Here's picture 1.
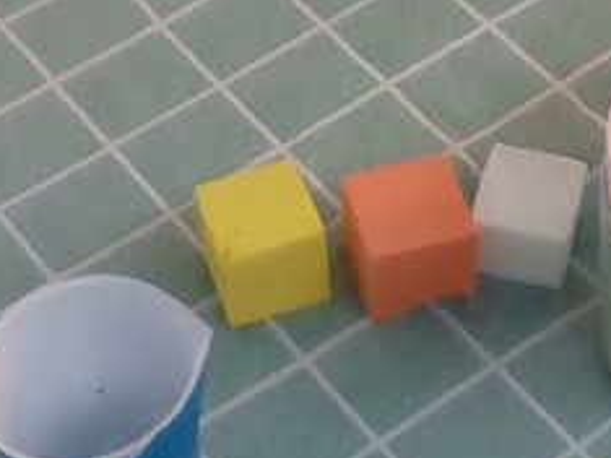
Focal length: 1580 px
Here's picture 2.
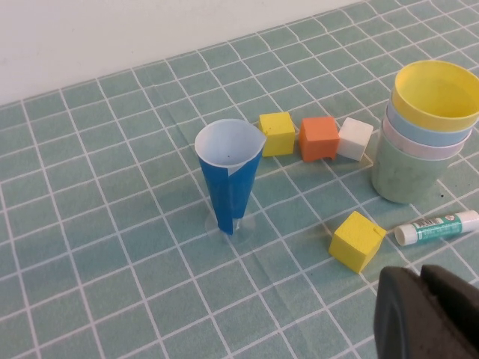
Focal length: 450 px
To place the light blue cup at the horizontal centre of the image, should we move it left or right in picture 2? left
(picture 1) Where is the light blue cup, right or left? left
